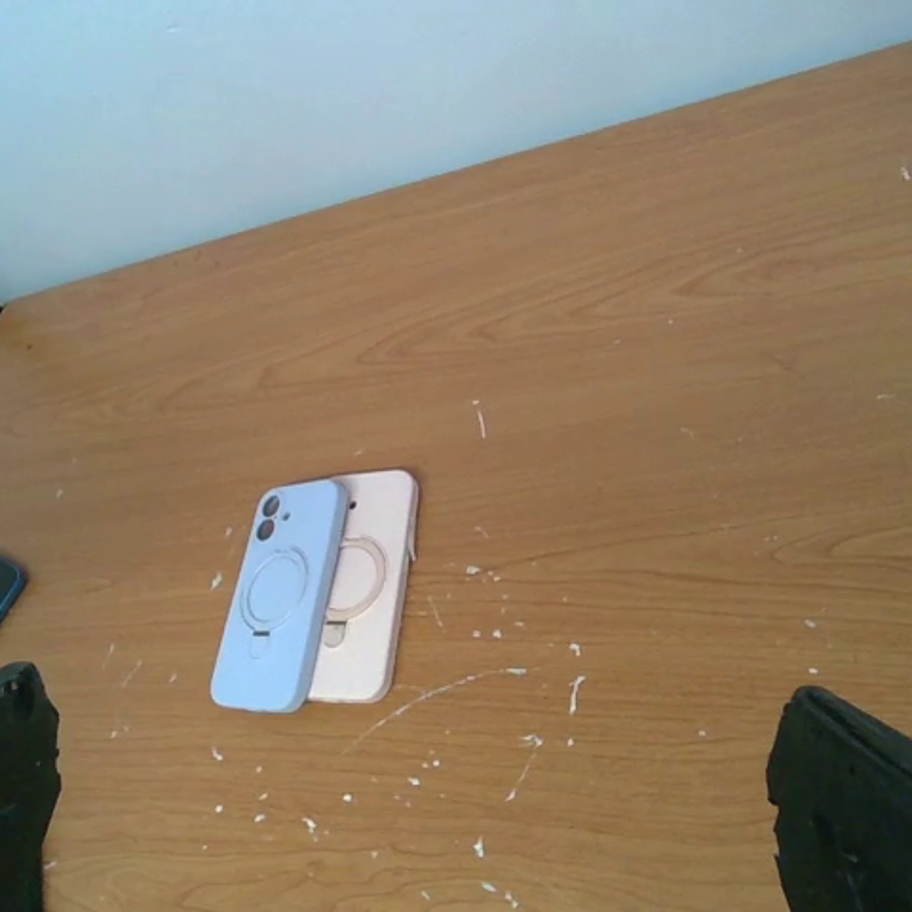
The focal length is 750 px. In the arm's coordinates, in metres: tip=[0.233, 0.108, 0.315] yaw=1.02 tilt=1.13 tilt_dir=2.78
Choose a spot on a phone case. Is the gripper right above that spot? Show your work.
Phone case: at (274, 626)
Going straight down, the gripper lands at: (690, 888)
Gap right in the image ≈ -0.215 m
Gap up in the image ≈ 0.148 m
Image right, in the arm's axes = (cos(yaw), sin(yaw)) = (cos(1.02), sin(1.02)) = (0.523, 0.852)
Image up, in the arm's axes = (-sin(yaw), cos(yaw)) = (-0.852, 0.523)
Move = gap right × image right + gap up × image up = -0.215 × (0.523, 0.852) + 0.148 × (-0.852, 0.523) = (-0.239, -0.106) m
Goal = tip + move = (0.233, 0.108) + (-0.239, -0.106) = (-0.006, 0.002) m
Length of the move = √((-0.239)² + (-0.106)²) = 0.261 m
Lined up (within 0.02 m)? 0.261 ≥ 0.02, so no
